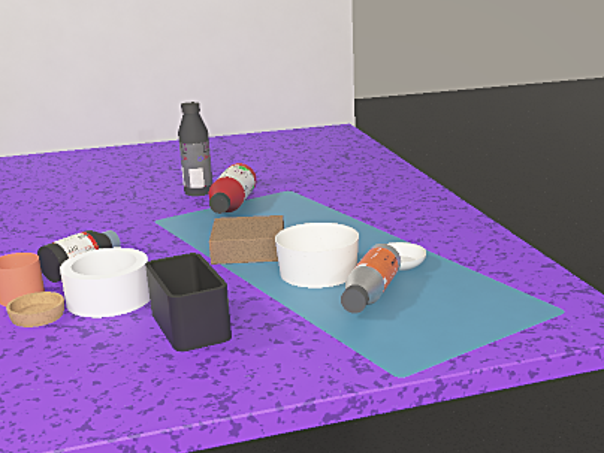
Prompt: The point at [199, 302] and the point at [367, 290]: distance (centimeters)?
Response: around 19.2 cm

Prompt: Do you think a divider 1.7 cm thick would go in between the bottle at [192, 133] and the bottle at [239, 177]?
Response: yes

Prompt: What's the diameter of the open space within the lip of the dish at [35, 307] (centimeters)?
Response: around 5.7 cm

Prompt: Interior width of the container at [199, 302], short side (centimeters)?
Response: around 5.5 cm

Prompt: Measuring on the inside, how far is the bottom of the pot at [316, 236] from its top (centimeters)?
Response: around 4.5 cm

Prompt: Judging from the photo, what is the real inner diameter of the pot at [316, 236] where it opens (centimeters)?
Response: around 10.5 cm

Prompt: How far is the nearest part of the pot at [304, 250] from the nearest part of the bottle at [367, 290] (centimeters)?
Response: around 1.3 cm

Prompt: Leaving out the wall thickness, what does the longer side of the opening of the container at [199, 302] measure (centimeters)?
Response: around 10.9 cm

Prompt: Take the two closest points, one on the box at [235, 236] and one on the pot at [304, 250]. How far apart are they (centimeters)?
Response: around 1.1 cm

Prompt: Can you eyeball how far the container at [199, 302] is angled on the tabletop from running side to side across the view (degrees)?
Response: around 67°

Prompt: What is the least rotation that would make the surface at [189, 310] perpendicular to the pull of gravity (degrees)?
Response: around 90°

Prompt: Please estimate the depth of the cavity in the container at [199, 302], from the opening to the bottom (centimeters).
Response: around 5.9 cm

